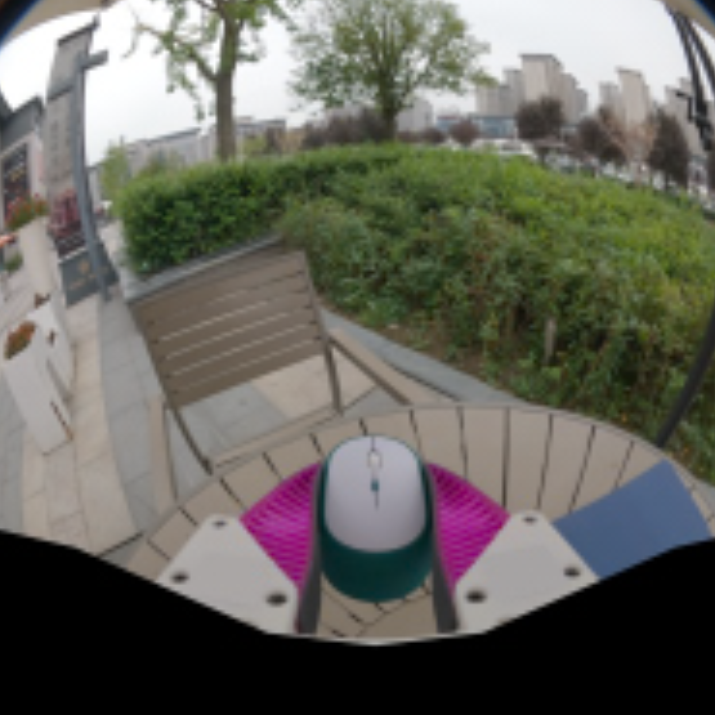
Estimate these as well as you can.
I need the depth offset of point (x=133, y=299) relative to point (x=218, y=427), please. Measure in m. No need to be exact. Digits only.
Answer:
0.7
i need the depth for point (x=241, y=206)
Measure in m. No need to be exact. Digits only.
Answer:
2.8
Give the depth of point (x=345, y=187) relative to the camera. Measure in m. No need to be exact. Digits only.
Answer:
2.6
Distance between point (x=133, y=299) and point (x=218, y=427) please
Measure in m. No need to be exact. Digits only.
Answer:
1.6
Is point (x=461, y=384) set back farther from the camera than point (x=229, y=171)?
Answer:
Nope
